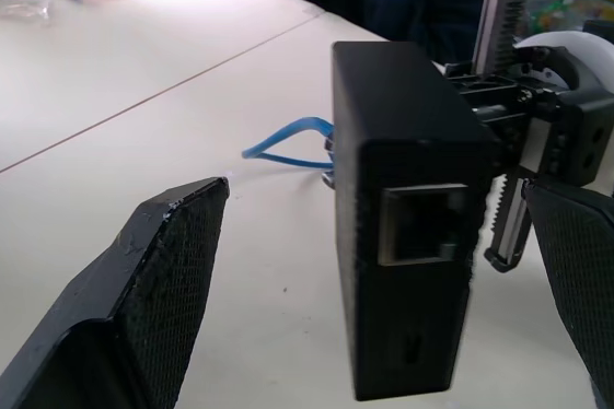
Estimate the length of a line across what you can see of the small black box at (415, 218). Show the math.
Physical size ≈ 9.5 cm
Edge pixels: (412, 45), (420, 393)
Size in pixels = sqrt((420 - 412)^2 + (393 - 45)^2) = 348 px
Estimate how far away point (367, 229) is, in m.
0.082
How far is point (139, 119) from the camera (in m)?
0.307
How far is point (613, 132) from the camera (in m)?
0.136
